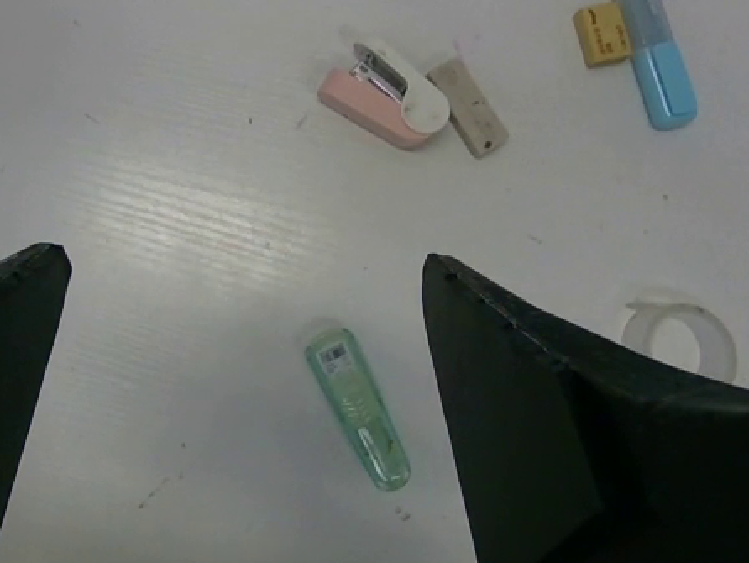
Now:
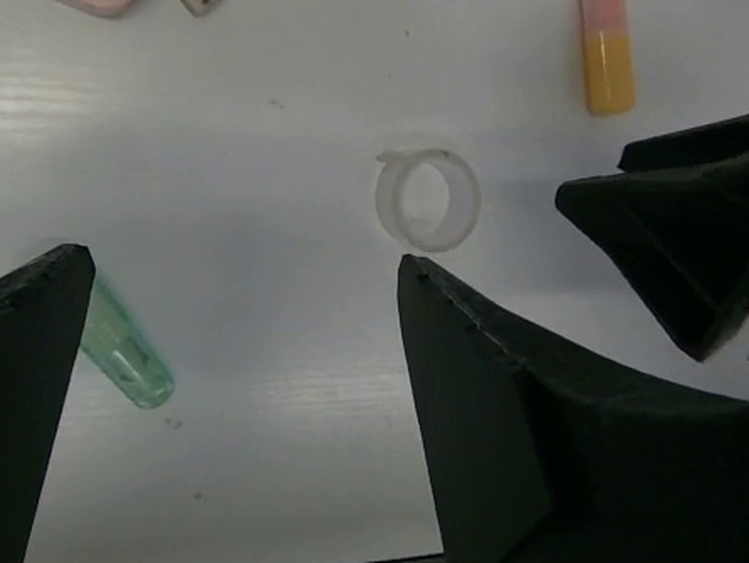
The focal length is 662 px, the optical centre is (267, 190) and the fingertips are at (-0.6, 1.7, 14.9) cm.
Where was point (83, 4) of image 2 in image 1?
[391, 135]
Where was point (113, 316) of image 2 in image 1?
[368, 396]
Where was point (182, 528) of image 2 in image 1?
out of view
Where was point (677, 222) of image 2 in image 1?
out of view
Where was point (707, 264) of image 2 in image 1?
out of view
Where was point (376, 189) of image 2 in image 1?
[623, 334]
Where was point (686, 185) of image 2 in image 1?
out of view
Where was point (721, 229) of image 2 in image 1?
out of view
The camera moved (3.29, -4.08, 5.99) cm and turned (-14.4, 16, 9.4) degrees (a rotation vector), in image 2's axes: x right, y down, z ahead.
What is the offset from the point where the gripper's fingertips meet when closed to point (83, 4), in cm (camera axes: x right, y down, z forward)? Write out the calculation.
Same point in image 1: (391, 135)
Lens distortion: small
With the camera's turn undone = (391, 135) rotated by (14.4, -16, -9.4) degrees = (181, -44)
Shift in x = 181 - 83 = 98 px
Pixels from centre = 181 - 267 = -86 px
Depth = (focal length * move right - pixels from centre * move ahead) / shift = (662 * 3.29 - (-86) * 5.99) / 98 = (2177.98 - (-515.14)) / 98 = 2693.12 / 98 = 27.5 cm
Right of the camera = (x - centre x) * depth / focal length = (83 - 267) * 27.5 / 662 = -7.6 cm
Down from the camera = (y - centre y) * depth / focal length = (4 - 190) * 27.5 / 662 = -7.7 cm
Offset = (right, down, depth) - fingertips = (-7.6, -7.7, 27.5) - (-0.6, 1.7, 14.9) = (-7.0, -9.4, 12.6) cm
Is that point where the fingertips would close? no
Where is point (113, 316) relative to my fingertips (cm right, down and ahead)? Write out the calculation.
Same point in image 1: (368, 396)
Lens distortion: small
With the camera's turn undone = (368, 396) rotated by (14.4, -16, -9.4) degrees = (199, 219)
Shift in y = 219 - 316 = -97 px
Pixels from centre = 219 - 190 = 29 px
Depth = (focal length * move down - pixels from centre * move ahead) / shift = (662 * (-4.08) - 29 * 5.99) / (-97) = (-2700.96 - 173.71) / (-97) = -2874.67 / (-97) = 29.6 cm
Right of the camera = (x - centre x) * depth / focal length = (113 - 267) * 29.6 / 662 = -6.9 cm
Down from the camera = (y - centre y) * depth / focal length = (316 - 190) * 29.6 / 662 = 5.6 cm
Offset = (right, down, depth) - fingertips = (-6.9, 5.6, 29.6) - (-0.6, 1.7, 14.9) = (-6.3, 3.9, 14.7) cm
Is that point where the fingertips would close? no
